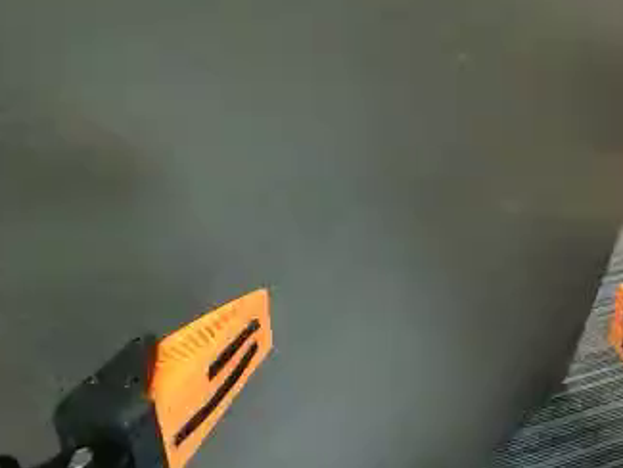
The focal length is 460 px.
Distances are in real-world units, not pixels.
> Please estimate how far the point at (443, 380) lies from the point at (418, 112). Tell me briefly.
It's about 36.2 cm.
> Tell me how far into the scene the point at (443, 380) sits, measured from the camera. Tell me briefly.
Roughly 51.2 cm from the viewpoint.
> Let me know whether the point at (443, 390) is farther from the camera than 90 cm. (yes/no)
no
